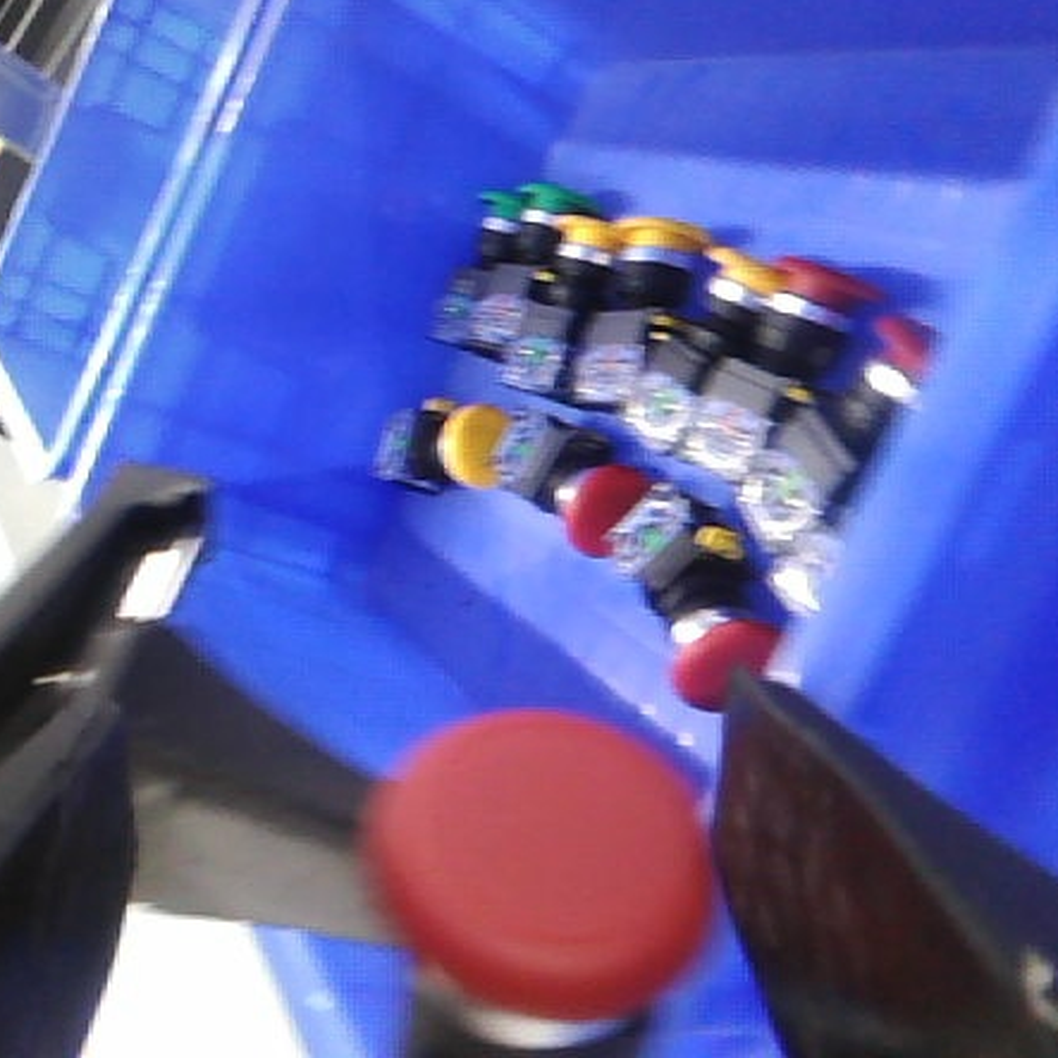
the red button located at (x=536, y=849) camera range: 0.120 m
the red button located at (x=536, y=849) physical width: 0.034 m
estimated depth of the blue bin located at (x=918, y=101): 0.391 m
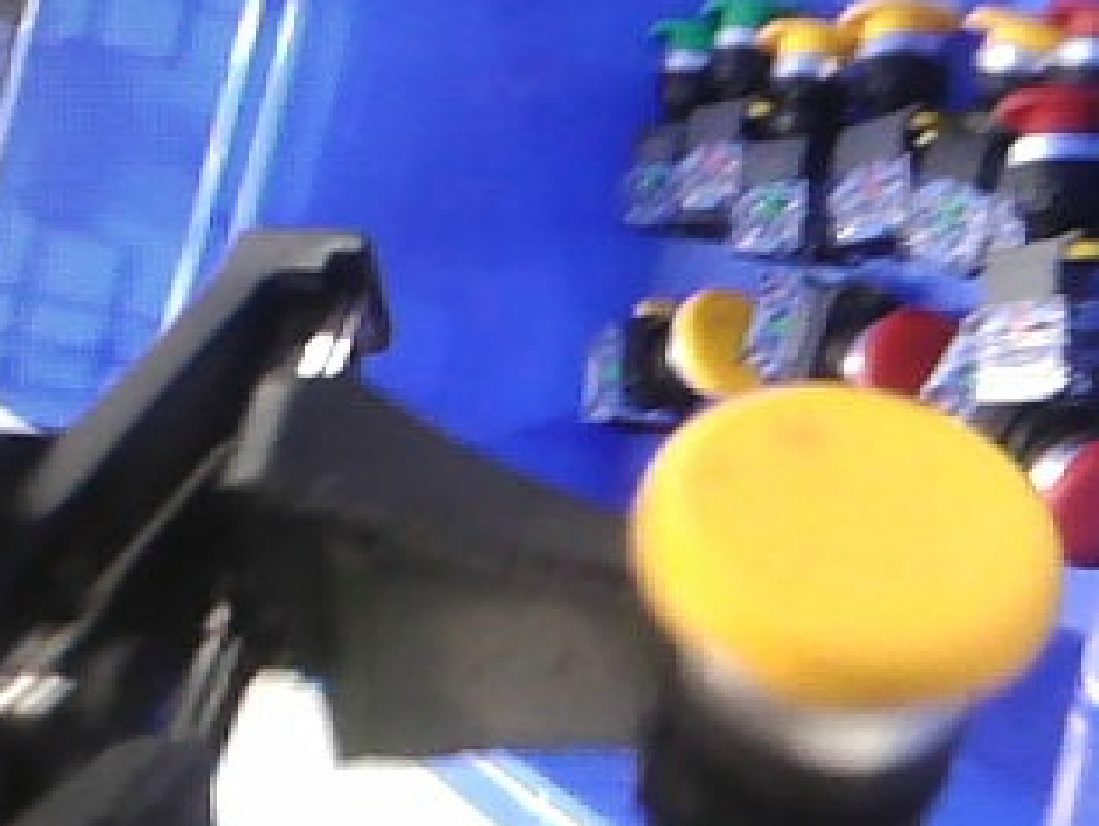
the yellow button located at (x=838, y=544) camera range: 0.141 m
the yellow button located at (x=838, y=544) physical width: 0.036 m
